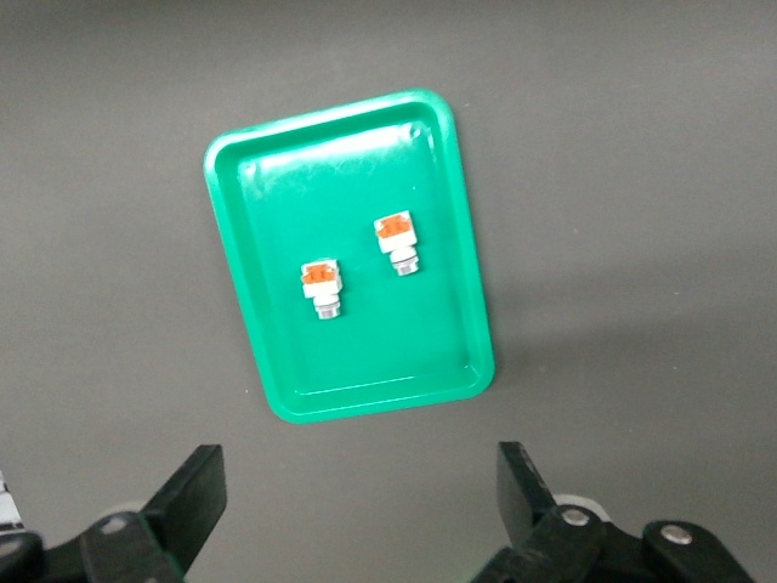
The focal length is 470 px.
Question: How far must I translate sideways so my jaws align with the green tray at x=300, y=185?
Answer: 92 millimeters to the left.

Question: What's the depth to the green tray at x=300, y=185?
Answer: Roughly 519 millimeters.

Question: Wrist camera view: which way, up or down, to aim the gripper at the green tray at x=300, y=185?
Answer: Up.

